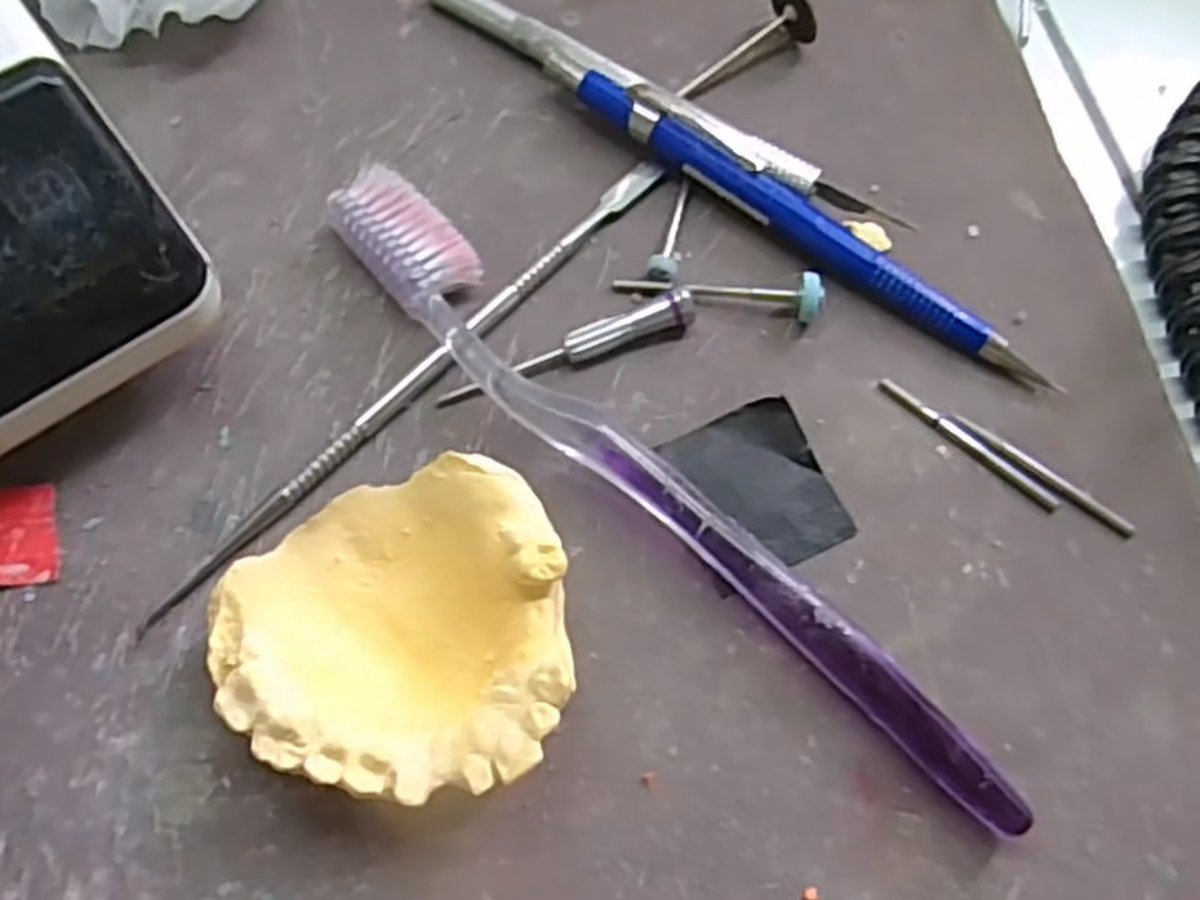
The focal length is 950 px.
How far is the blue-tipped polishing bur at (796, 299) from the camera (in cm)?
21.3
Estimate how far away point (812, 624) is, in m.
0.186
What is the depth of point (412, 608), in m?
0.163
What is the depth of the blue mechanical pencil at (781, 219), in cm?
22.0
